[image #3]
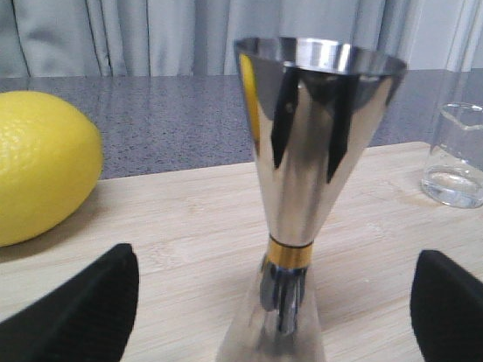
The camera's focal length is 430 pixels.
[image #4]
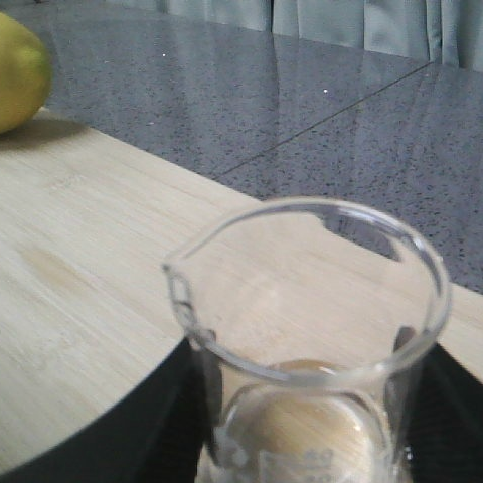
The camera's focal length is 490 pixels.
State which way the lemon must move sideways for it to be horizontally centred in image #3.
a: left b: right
b
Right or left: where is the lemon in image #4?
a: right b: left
b
